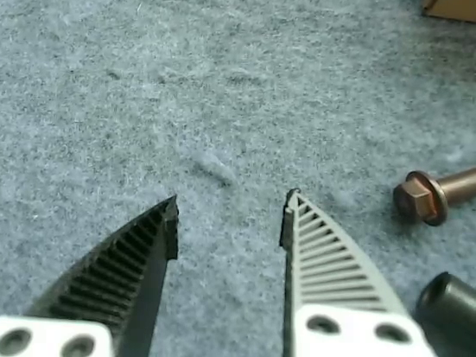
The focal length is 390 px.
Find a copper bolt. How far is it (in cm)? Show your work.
Pixel: (425, 197)
Edge pixels: (434, 179), (436, 224)
Size in pixels = sqrt((436 - 434)**2 + (224 - 179)**2) = 45 px
Real size ~ 1.6 cm
Distance = focal length * real size / size in pixels = 390 * 1.6 / 45 = 13.9 cm
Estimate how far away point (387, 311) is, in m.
0.079
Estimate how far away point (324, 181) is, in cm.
15.7
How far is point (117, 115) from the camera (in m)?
0.178
